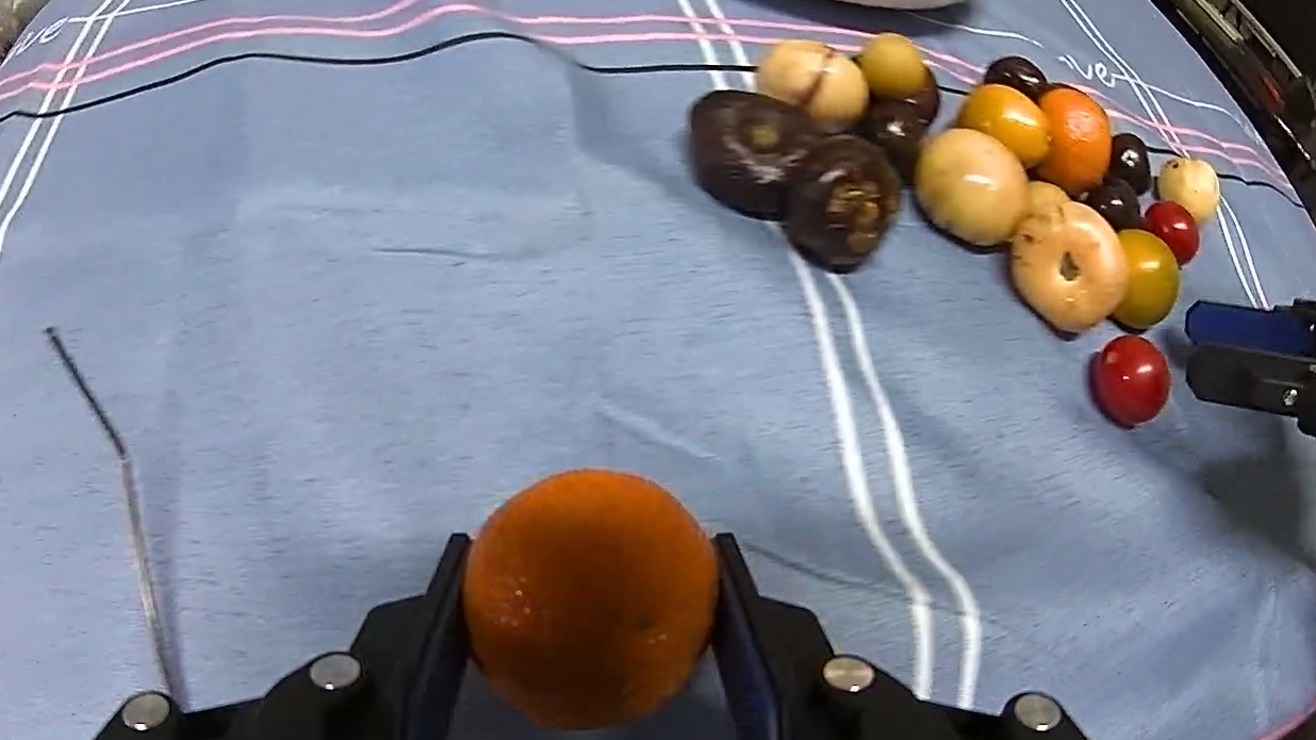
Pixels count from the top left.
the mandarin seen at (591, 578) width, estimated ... 3.9 centimeters.
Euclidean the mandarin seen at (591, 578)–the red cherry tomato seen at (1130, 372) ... 20.0 centimeters.
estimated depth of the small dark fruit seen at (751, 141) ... 19.4 centimeters.
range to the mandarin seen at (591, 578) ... 9.1 centimeters.
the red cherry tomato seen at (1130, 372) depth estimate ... 16.5 centimeters.
